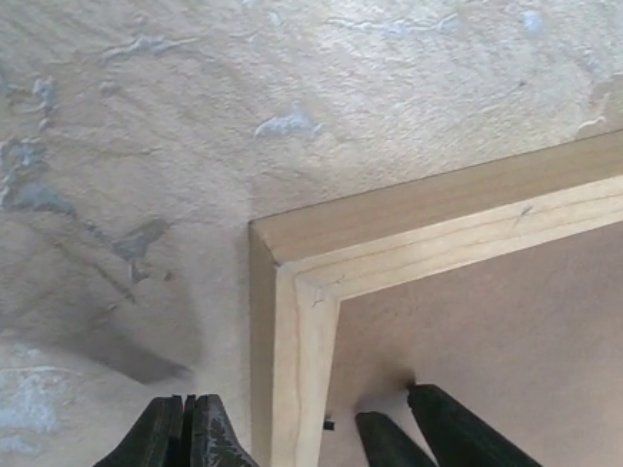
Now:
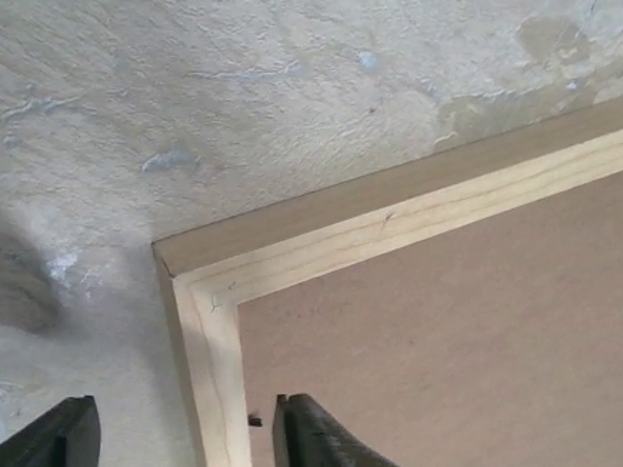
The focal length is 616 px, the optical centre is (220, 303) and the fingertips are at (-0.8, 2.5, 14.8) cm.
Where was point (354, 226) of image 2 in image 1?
[485, 220]
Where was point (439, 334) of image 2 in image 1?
[530, 340]
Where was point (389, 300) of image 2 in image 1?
[491, 302]
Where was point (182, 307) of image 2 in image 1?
[280, 300]
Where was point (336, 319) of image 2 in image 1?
[433, 319]
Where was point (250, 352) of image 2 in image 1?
[339, 351]
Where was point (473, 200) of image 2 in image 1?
[619, 199]
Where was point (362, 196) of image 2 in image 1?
[494, 185]
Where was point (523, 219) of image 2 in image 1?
out of view
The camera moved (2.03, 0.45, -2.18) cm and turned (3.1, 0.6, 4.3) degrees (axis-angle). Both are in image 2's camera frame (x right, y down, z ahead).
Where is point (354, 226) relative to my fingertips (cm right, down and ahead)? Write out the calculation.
Match in image 1: (485, 220)
Lens distortion: small
With the camera's turn undone = (485, 220) rotated by (-3.1, -0.6, -4.3) degrees = (470, 235)
Shift in x = 470 - 354 = 116 px
Pixels from centre = 470 - 220 = 250 px
Depth = (focal length × move right - pixels from centre × move ahead) / shift = (616 × 2.03 - 250 × (-2.18)) / 116 = (1250.48 - (-545)) / 116 = 1795.48 / 116 = 15.5 cm
Right of the camera = (x - centre x) × depth / focal length = (354 - 220) × 15.5 / 616 = 3.4 cm
Down from the camera = (y - centre y) × depth / focal length = (226 - 303) × 15.5 / 616 = -1.9 cm
Offset = (right, down, depth) - fingertips = (3.4, -1.9, 15.5) - (-0.8, 2.5, 14.8) = (4.2, -4.4, 0.7) cm
Between the fingers? no
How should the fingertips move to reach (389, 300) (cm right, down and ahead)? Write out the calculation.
Match in image 1: (491, 302)
Lens distortion: small
With the camera's turn undone = (491, 302) rotated by (-3.1, -0.6, -4.3) degrees = (484, 315)
Shift in x = 484 - 389 = 95 px
Pixels from centre = 484 - 220 = 264 px
Depth = (focal length × move right - pixels from centre × move ahead) / shift = (616 × 2.03 - 264 × (-2.18)) / 95 = (1250.48 - (-575.52)) / 95 = 1826 / 95 = 19.2 cm
Right of the camera = (x - centre x) × depth / focal length = (389 - 220) × 19.2 / 616 = 5.3 cm
Down from the camera = (y - centre y) × depth / focal length = (300 - 303) × 19.2 / 616 = -0.1 cm
Offset = (right, down, depth) - fingertips = (5.3, -0.1, 19.2) - (-0.8, 2.5, 14.8) = (6.1, -2.6, 4.4) cm
Between the fingers? no
